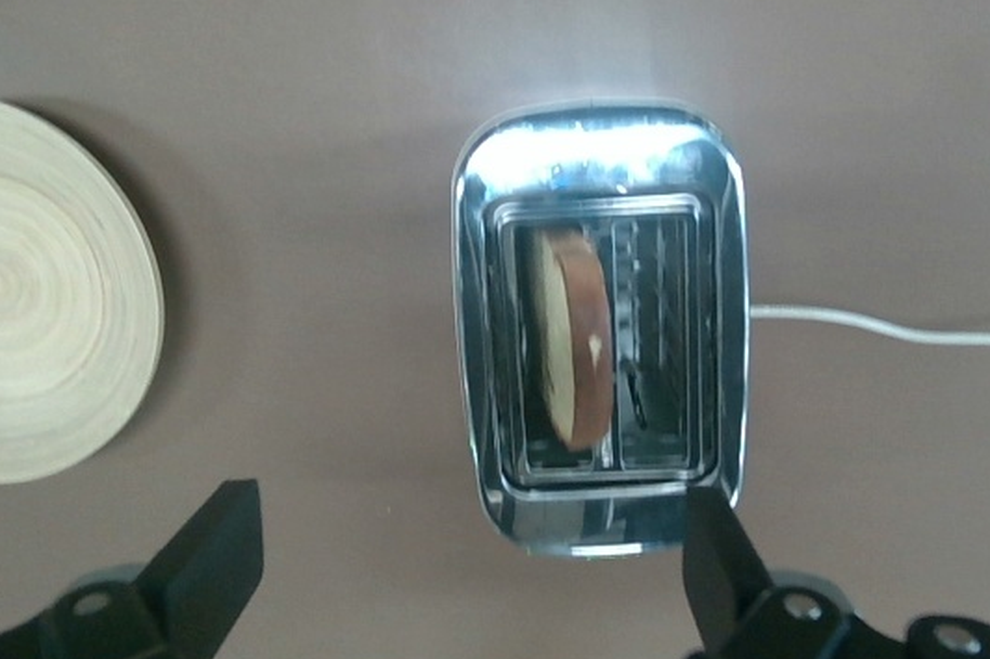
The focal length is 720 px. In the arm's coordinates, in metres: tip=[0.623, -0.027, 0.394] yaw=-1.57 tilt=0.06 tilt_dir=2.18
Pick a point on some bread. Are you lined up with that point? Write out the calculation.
Bread: at (574, 344)
Where the gripper would land: (523, 292)
Error right in the image ≈ 0.025 m
Error up in the image ≈ -0.013 m
Image right, in the arm's axes = (cos(yaw), sin(yaw)) = (cos(-1.57), sin(-1.57)) = (0.001, -1.000)
Image up, in the arm's axes = (-sin(yaw), cos(yaw)) = (1.000, 0.001)
Move = error right × image right + error up × image up = 0.025 × (0.001, -1.000) + (-0.013) × (1.000, 0.001) = (-0.013, -0.025) m
Goal = tip + move = (0.623, -0.027) + (-0.013, -0.025) = (0.610, -0.052) m
Distance to move = √((-0.013)² + (-0.025)²) = 0.028 m
Lined up (within 0.02 m)? 0.028 ≥ 0.02, so no
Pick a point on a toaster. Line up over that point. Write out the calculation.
Toaster: at (571, 513)
Where the gripper would land: (523, 292)
Error right in the image ≈ 0.024 m
Error up in the image ≈ -0.124 m
Image right, in the arm's axes = (cos(yaw), sin(yaw)) = (cos(-1.57), sin(-1.57)) = (0.001, -1.000)
Image up, in the arm's axes = (-sin(yaw), cos(yaw)) = (1.000, 0.001)
Move = error right × image right + error up × image up = 0.024 × (0.001, -1.000) + (-0.124) × (1.000, 0.001) = (-0.124, -0.024) m
Goal = tip + move = (0.623, -0.027) + (-0.124, -0.024) = (0.499, -0.051) m
Distance to move = √((-0.124)² + (-0.024)²) = 0.126 m
Lined up to begin with (within 0.02 m)? 0.126 ≥ 0.02, so no
